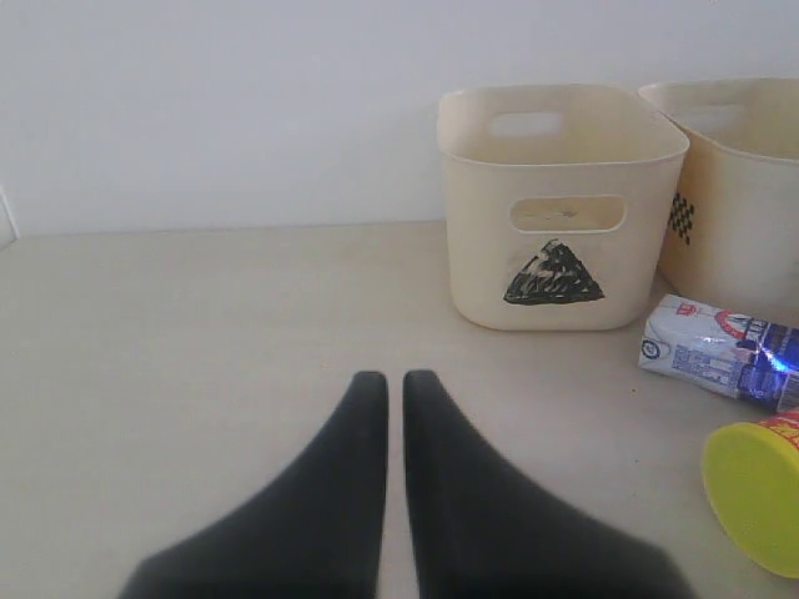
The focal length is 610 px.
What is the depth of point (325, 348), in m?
0.471
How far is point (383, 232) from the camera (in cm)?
65.2
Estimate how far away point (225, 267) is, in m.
0.595
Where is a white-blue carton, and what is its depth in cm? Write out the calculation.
Position in the image: (718, 350)
Edge pixels: (713, 392), (735, 314)
Size in the image = sqrt((735 - 713)^2 + (392 - 314)^2) = 81 px
Physical size ≈ 5.2 cm
Depth = focal length * physical size / size in the image = 610 * 5.2 / 81 = 39.2 cm
